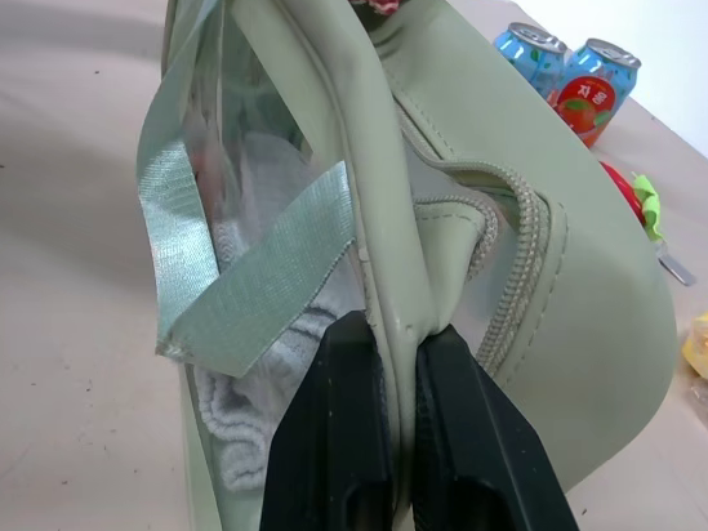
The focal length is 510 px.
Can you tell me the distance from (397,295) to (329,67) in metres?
0.055

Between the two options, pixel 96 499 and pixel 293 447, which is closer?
pixel 293 447

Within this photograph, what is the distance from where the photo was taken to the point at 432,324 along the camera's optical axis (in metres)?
0.079

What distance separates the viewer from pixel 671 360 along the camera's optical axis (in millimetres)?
111

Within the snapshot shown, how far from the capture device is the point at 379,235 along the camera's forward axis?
8.4 centimetres

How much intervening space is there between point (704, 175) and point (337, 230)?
0.614 metres

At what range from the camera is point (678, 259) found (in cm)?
41.6

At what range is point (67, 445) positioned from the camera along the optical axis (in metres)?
0.184

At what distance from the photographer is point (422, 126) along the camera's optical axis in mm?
134

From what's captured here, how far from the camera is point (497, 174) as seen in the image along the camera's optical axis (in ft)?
0.337

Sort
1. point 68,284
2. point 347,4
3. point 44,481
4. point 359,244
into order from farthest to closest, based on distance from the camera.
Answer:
point 68,284
point 44,481
point 347,4
point 359,244

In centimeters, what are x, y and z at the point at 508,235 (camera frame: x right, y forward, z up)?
(3.0, 10.0, 0.6)

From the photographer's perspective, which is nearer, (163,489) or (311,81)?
(311,81)

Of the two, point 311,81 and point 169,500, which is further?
point 169,500

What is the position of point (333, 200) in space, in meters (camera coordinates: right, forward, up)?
(-0.004, 0.094, 0.012)

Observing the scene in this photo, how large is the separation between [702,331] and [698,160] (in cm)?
38.6

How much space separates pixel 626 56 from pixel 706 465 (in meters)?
0.365

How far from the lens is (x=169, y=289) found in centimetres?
14.8

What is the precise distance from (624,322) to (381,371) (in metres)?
0.056

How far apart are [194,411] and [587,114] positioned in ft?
1.468

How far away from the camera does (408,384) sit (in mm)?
74

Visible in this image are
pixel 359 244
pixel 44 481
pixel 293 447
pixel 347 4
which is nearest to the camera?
pixel 293 447

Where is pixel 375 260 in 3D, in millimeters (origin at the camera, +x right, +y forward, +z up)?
(3, 82, 1)
